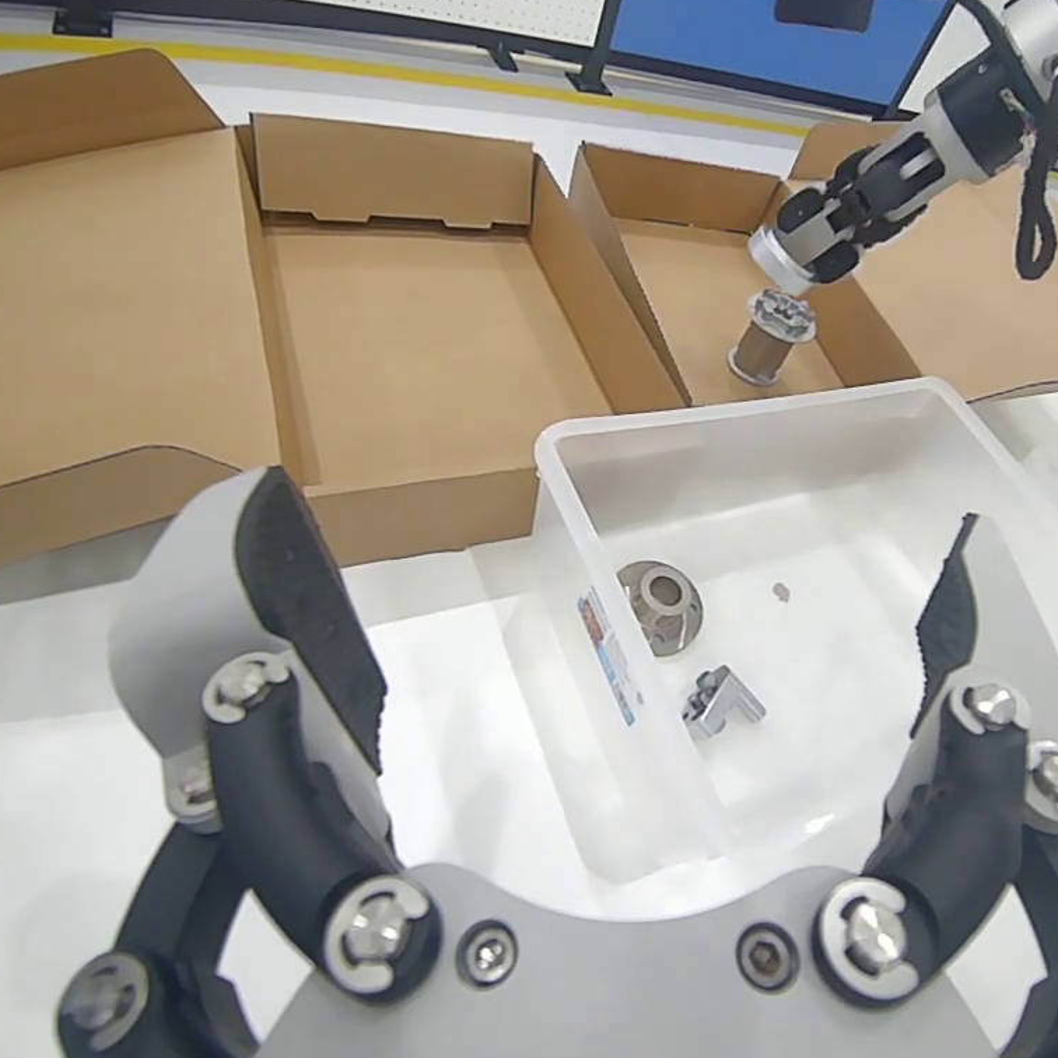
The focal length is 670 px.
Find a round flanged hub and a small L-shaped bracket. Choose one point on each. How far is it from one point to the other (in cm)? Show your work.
Round flanged hub: at (664, 602), depth ≈ 37.7 cm
Small L-shaped bracket: at (725, 703), depth ≈ 35.0 cm
Difference across the image ≈ 5.7 cm
Depth difference = 37.7 − 35.0 = 2.7 cm
Distance = √(difference across the image² + depth difference²) = √(5.7² + 2.7²) = 6.3 cm
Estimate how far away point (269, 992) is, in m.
0.24
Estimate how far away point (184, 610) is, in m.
0.08
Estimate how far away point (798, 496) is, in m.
0.47
